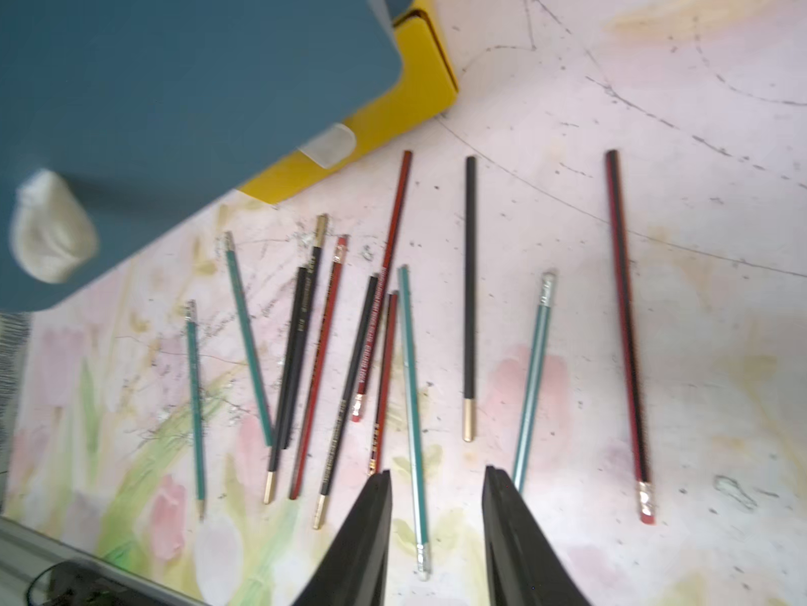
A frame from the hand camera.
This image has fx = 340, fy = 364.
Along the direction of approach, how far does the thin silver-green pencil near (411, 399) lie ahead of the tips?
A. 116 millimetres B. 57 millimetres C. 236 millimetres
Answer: A
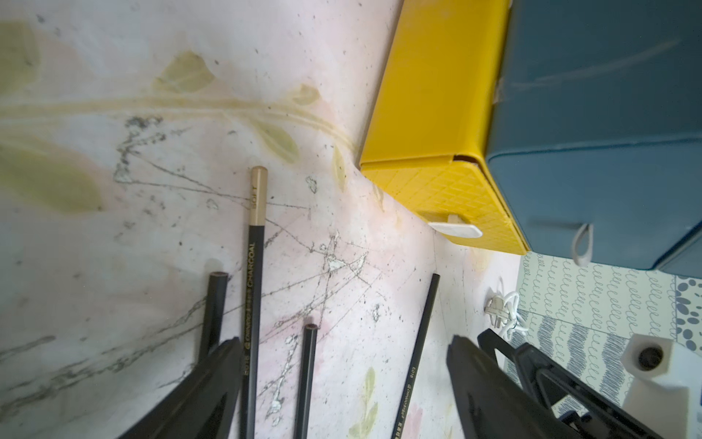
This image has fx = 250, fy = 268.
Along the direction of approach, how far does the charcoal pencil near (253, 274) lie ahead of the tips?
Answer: 27 millimetres
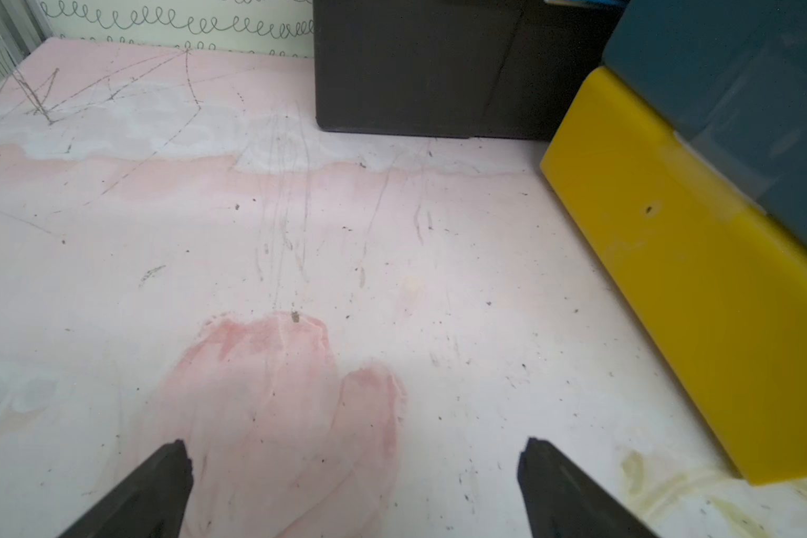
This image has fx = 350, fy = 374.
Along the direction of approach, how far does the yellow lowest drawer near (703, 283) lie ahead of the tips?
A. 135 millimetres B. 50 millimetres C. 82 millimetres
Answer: C
